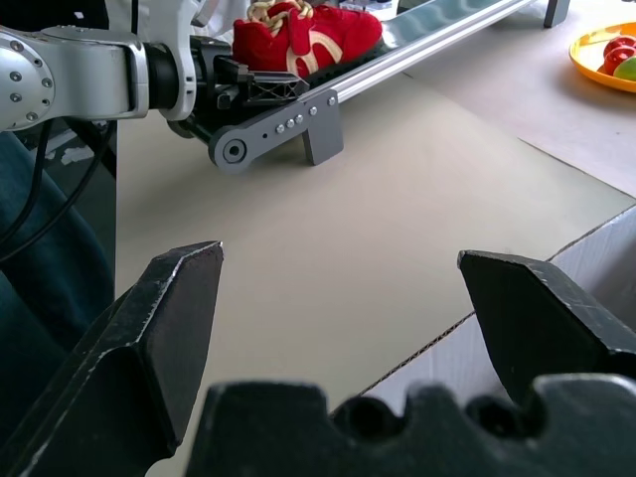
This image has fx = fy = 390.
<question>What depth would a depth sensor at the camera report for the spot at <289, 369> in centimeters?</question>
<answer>24</answer>
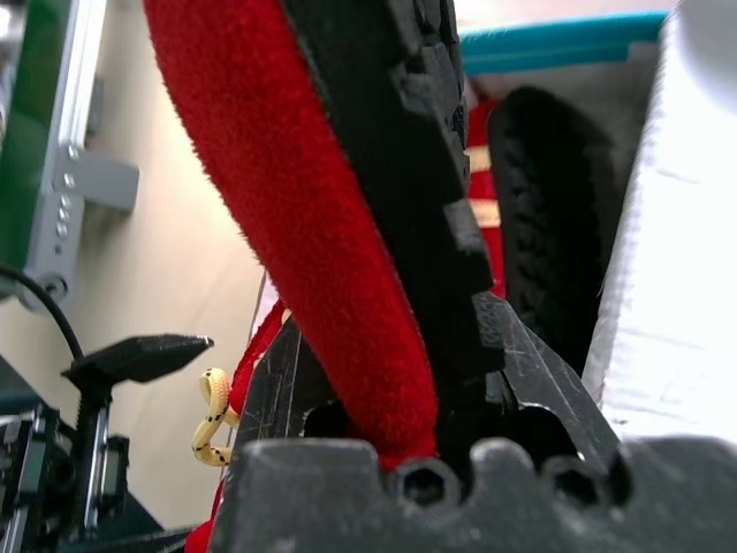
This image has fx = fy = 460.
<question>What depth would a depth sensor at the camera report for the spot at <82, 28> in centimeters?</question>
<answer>39</answer>
